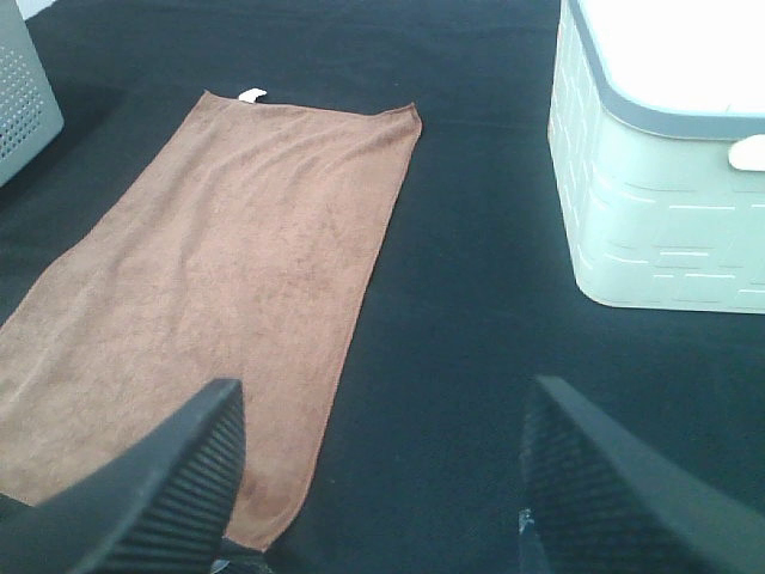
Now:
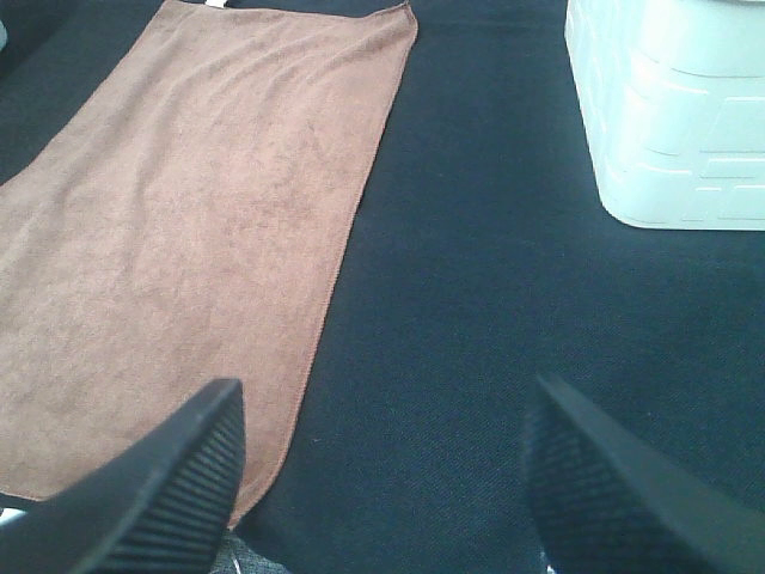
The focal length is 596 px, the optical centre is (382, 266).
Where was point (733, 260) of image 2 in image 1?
[687, 335]
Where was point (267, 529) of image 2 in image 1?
[291, 554]
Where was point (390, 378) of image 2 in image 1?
[396, 430]
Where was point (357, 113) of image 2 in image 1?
[369, 199]
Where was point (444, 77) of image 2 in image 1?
[444, 169]
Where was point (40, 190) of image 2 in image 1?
[94, 260]
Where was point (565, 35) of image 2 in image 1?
[549, 137]
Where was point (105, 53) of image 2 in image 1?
[151, 140]
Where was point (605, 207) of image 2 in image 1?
[580, 287]
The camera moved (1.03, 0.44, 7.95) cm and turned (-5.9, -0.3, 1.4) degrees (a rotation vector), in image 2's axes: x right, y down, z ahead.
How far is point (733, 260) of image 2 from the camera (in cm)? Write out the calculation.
In image 1: (687, 335)
Lens distortion: small
Without the rotation = (687, 335) rotated by (5.9, 0.3, -1.4) degrees = (690, 266)
Parallax in x = 690 - 733 = -43 px
Pixels from centre = 690 - 382 = 308 px
Depth = (focal length * move right - pixels from centre * move ahead) / parallax = (596 * 1.03 - 308 * 7.95) / (-43) = (613.88 - 2448.6) / (-43) = -1834.72 / (-43) = 42.7 cm
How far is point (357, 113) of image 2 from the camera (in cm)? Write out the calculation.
In image 1: (369, 199)
Lens distortion: small
Without the rotation = (369, 199) rotated by (5.9, 0.3, -1.4) degrees = (370, 136)
Parallax in y = 136 - 113 = 23 px
Pixels from centre = 136 - 266 = -130 px
Depth = (focal length * move down - pixels from centre * move ahead) / parallax = (596 * 0.44 - (-130) * 7.95) / 23 = (262.24 - (-1033.5)) / 23 = 1295.74 / 23 = 56.3 cm
